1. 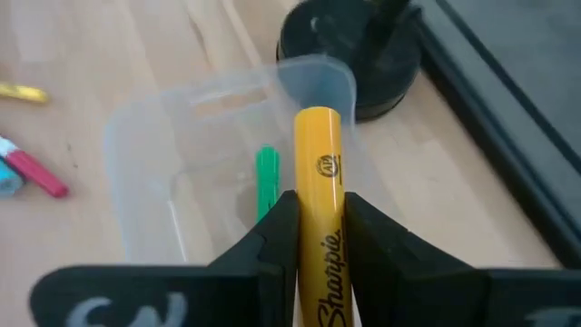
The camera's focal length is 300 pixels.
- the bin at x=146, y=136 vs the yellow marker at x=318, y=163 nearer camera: yellow marker
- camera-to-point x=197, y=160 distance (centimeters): 23.2
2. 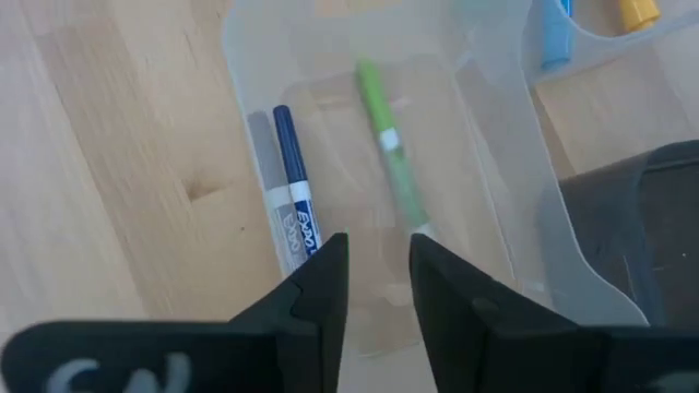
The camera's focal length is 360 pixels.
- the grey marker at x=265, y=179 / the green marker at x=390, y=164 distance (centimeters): 8.0
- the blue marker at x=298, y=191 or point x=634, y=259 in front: point x=634, y=259
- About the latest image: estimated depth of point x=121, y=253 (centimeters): 21.3
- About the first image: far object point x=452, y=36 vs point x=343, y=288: point x=452, y=36
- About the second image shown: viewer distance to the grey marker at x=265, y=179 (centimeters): 22.4
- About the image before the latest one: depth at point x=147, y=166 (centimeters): 22.4
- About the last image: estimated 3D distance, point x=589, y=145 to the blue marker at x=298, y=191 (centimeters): 19.9
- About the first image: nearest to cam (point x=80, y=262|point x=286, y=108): point x=80, y=262
